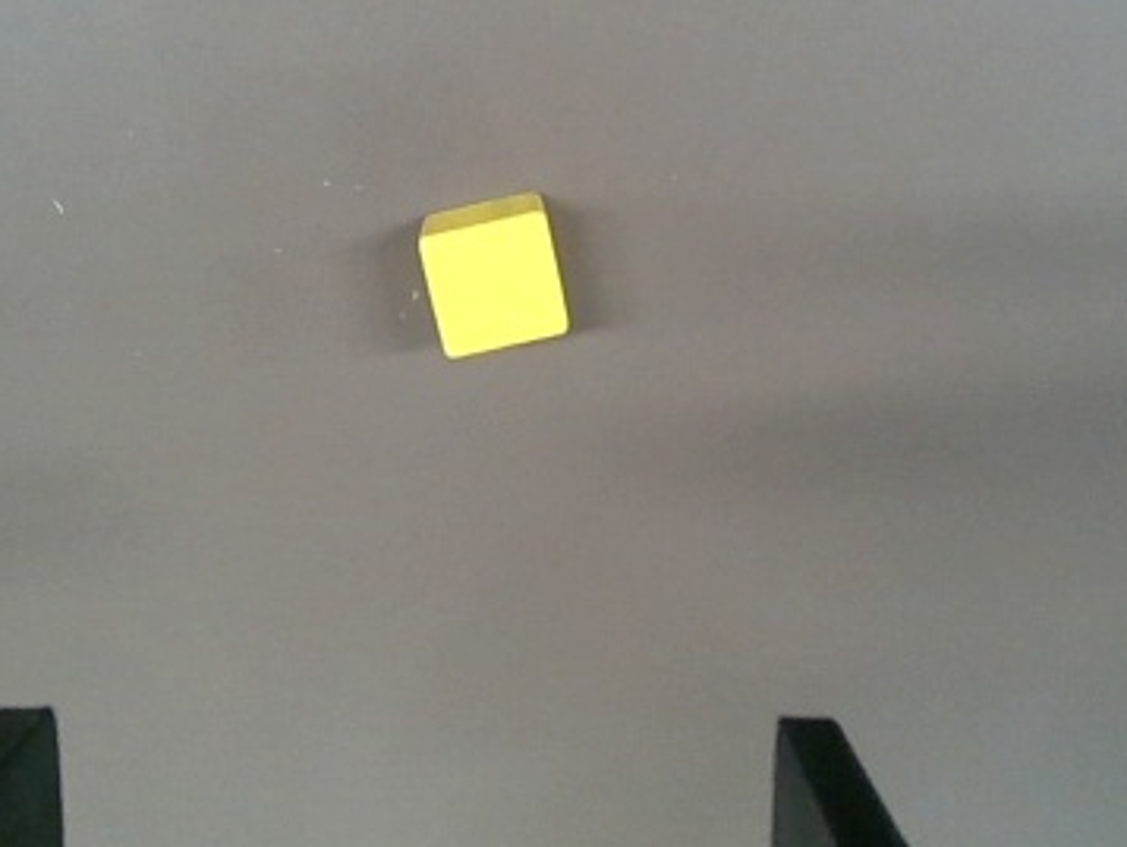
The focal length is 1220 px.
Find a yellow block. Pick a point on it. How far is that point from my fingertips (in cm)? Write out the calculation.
Where the fingertips would meet: pixel (428, 747), depth ≈ 16.4 cm
Yellow block: pixel (489, 253), depth ≈ 46.2 cm
Ahead = object depth - fingertip depth = 46.2 - 16.4 = 29.8 cm
Right of the fingertips ≈ 0.4 cm
Down from the fingertips ≈ -7.9 cm
Total distance = √(ahead² + right² + down²) = √(29.8² + 0.4² + (-7.9)²) = 30.8 cm
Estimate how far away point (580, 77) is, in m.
0.495
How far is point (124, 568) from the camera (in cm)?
54.7
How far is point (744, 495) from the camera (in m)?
0.543
